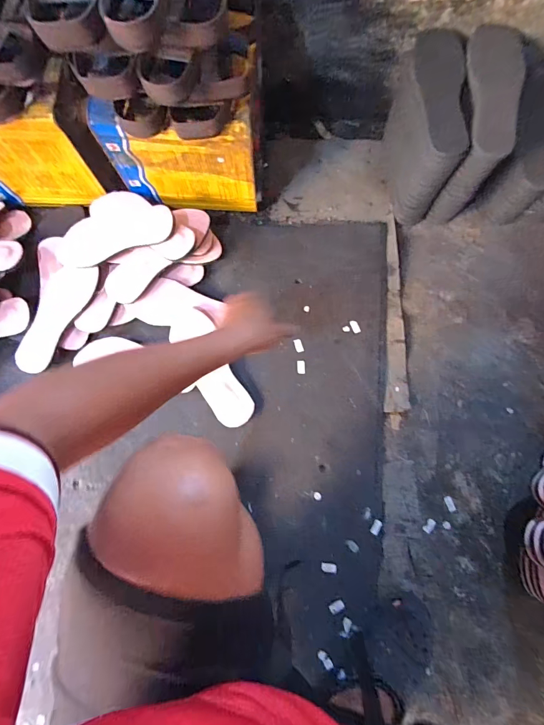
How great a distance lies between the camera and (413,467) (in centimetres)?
64.0

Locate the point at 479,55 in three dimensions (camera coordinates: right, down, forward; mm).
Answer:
(367, -543, 610)

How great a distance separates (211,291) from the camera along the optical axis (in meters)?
0.701

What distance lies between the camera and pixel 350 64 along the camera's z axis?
68.8 cm

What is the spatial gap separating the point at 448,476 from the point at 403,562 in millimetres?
172

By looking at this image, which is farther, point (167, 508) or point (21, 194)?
point (21, 194)

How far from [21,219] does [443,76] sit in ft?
2.895

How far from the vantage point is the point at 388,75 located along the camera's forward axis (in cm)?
68.9

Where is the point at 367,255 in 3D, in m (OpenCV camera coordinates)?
(0.200, -0.225, 0.728)

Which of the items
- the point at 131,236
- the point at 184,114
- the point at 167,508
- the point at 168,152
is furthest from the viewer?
the point at 131,236

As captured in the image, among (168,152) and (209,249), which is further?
(209,249)

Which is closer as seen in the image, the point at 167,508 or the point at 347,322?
the point at 167,508

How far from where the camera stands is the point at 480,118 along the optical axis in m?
0.589

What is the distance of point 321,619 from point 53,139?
0.913 m

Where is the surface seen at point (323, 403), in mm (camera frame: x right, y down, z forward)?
(99, 80, 664)

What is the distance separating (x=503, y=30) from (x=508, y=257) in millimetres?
396

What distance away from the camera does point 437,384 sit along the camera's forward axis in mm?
680

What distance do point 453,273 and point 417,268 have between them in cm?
7.7

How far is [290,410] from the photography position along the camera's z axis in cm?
66.2

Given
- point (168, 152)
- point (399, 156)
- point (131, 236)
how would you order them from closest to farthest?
point (168, 152) < point (131, 236) < point (399, 156)

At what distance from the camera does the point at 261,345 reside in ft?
1.442

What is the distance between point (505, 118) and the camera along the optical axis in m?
0.585

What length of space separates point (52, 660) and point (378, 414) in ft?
1.824
